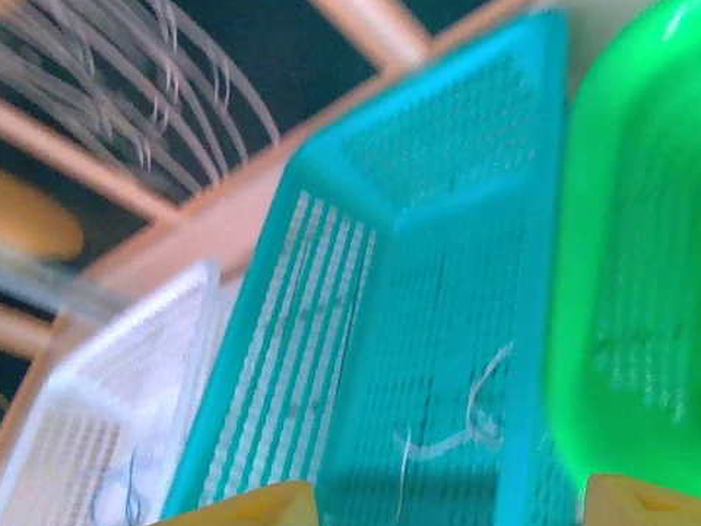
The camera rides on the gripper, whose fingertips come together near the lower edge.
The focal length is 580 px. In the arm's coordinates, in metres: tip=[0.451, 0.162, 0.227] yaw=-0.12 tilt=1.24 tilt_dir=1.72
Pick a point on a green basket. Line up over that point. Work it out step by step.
Green basket: at (669, 231)
Going straight down, the gripper lands: below the image
Offset right in the image ≈ 0.022 m
Offset up in the image ≈ 0.178 m
Image right, in the arm's axes = (cos(yaw), sin(yaw)) = (cos(-0.12), sin(-0.12)) = (0.993, -0.120)
Image up, in the arm's axes = (-sin(yaw), cos(yaw)) = (0.120, 0.993)
Move = offset right * image right + offset up * image up = 0.022 * (0.993, -0.120) + 0.178 * (0.120, 0.993) = (0.043, 0.174) m
Target = tip + move = (0.451, 0.162) + (0.043, 0.174) = (0.494, 0.336) m
Distance to move = sqrt(0.043^2 + 0.174^2) = 0.179 m
Lined up before the move (within 0.02 m)? 0.179 >= 0.02, so no
